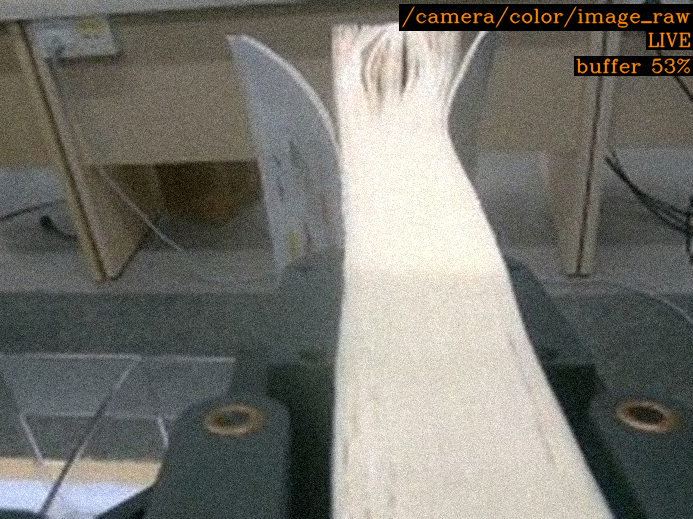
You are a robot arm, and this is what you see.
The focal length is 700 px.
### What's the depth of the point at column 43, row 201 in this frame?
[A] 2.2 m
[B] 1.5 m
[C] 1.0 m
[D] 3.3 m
A

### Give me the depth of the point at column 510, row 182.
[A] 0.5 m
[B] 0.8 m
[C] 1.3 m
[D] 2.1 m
D

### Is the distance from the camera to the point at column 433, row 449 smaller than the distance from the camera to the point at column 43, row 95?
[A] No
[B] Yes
B

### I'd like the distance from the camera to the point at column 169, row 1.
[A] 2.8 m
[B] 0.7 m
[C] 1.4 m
C

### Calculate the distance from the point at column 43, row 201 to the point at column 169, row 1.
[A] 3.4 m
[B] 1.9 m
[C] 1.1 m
C

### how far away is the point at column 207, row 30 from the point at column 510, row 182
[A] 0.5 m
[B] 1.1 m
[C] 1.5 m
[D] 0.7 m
B

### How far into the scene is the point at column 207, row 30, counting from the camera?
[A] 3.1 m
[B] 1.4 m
B

